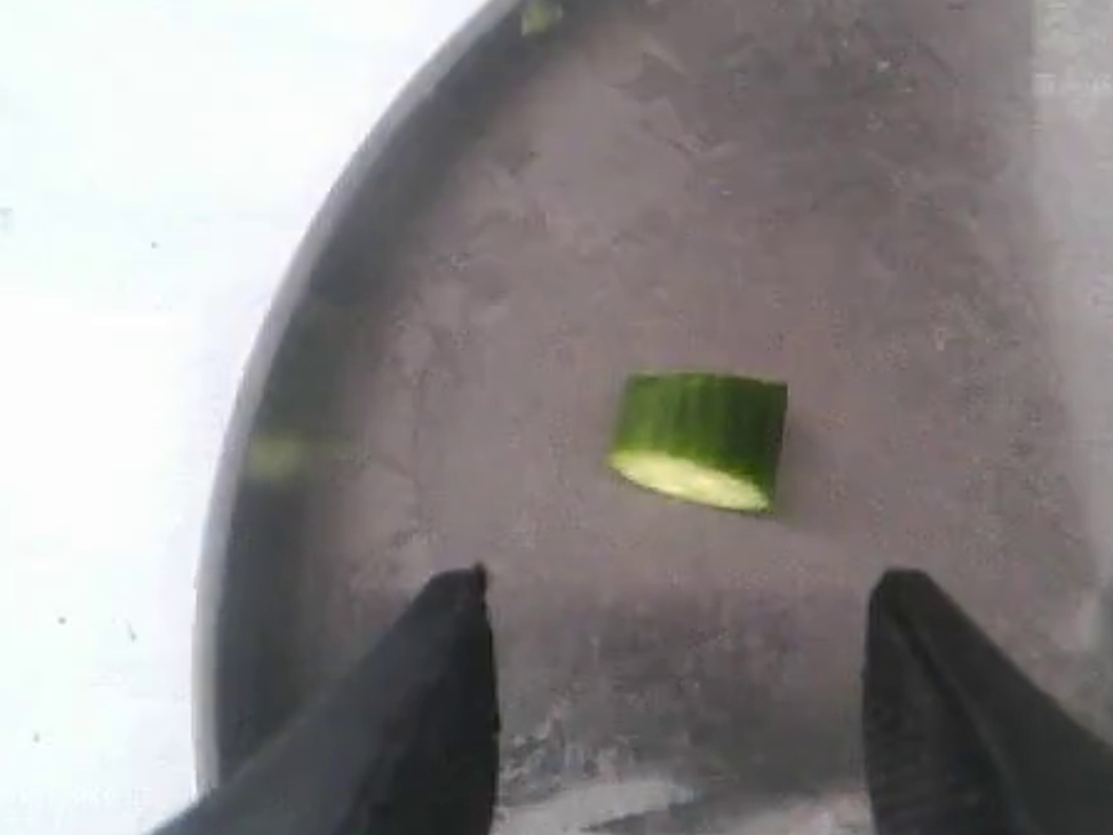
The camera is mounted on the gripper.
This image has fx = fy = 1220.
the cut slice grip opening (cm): 2.2
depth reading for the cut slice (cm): 14.8
